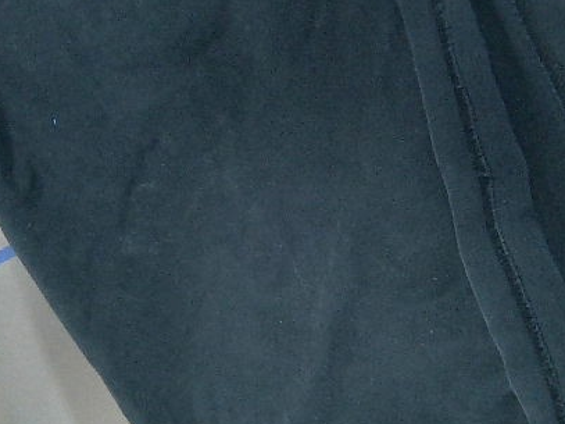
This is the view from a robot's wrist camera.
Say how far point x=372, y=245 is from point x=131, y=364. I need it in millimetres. 189 millimetres
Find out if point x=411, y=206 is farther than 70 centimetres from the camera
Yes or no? no
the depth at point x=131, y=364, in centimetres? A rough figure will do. 41 centimetres
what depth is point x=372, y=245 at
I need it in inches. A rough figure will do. 12 inches
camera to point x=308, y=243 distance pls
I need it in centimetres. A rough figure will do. 33 centimetres
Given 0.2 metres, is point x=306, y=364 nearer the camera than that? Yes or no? no
